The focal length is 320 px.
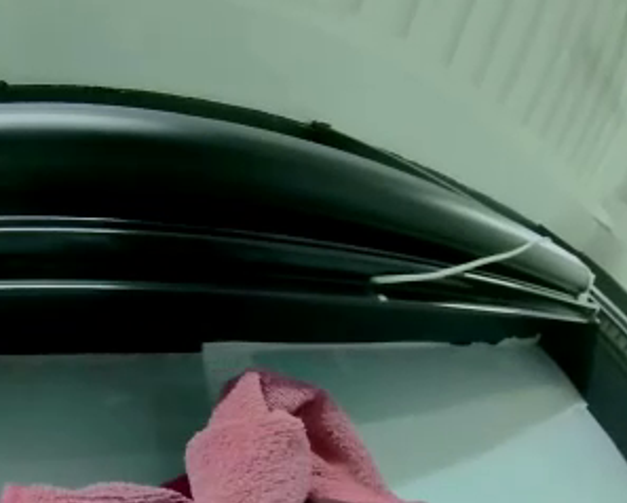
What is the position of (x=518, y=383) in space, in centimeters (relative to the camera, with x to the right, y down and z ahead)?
(20.3, 11.3, 27.3)

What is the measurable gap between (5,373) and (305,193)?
0.160 m

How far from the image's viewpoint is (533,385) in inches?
11.12

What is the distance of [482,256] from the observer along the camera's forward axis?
20.5cm

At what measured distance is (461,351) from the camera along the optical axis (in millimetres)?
276

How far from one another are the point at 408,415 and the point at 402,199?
0.124 m

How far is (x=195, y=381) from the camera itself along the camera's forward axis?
5.51 inches

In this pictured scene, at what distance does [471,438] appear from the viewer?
7.13 inches

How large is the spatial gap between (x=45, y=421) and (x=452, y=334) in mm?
291

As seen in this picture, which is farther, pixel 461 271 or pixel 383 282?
pixel 461 271

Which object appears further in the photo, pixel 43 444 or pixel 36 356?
pixel 36 356

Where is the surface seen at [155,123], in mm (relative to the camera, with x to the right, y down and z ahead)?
(-53, -48, 107)

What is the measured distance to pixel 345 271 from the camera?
5.20 inches

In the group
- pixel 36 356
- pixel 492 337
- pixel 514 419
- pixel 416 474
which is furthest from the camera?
pixel 492 337

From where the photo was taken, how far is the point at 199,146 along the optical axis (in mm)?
115

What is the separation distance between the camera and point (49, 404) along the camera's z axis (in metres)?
0.096

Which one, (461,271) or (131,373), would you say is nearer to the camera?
(131,373)

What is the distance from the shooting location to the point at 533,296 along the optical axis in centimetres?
22.2

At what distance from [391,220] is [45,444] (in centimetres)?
18.4

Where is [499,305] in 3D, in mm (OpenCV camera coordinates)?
(116, 27, 190)

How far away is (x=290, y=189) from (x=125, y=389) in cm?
11.6

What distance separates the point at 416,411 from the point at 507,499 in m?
0.081

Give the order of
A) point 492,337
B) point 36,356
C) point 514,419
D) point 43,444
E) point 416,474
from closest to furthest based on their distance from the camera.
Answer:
1. point 43,444
2. point 36,356
3. point 416,474
4. point 514,419
5. point 492,337
